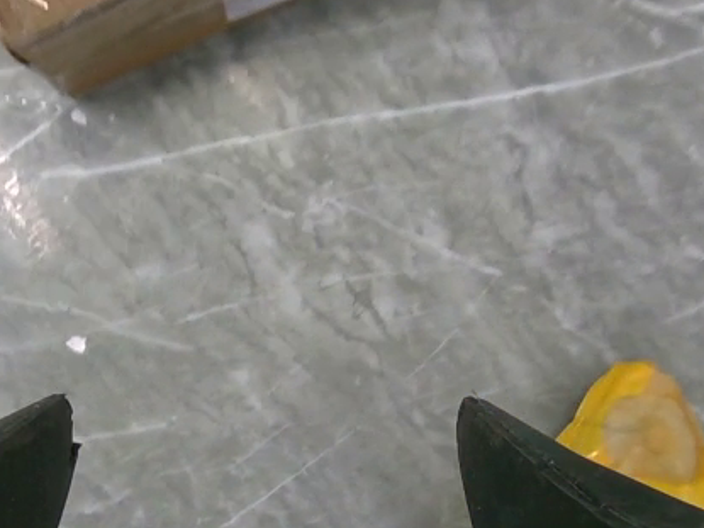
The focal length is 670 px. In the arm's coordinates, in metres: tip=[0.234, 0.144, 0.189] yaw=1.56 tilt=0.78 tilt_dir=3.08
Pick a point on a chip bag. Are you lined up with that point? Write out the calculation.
Chip bag: at (635, 423)
Spot straight below the gripper: (262, 334)
Error right in the image ≈ 0.171 m
Error up in the image ≈ -0.039 m
Image right, in the arm's axes = (cos(yaw), sin(yaw)) = (cos(1.56), sin(1.56)) = (0.011, 1.000)
Image up, in the arm's axes = (-sin(yaw), cos(yaw)) = (-1.000, 0.011)
Move = error right × image right + error up × image up = 0.171 × (0.011, 1.000) + (-0.039) × (-1.000, 0.011) = (0.041, 0.171) m
Target = tip + move = (0.234, 0.144) + (0.041, 0.171) = (0.275, 0.315) m
Distance to move = √(0.041² + 0.171²) = 0.176 m
Lined up (within 0.02 m)? 0.176 ≥ 0.02, so no
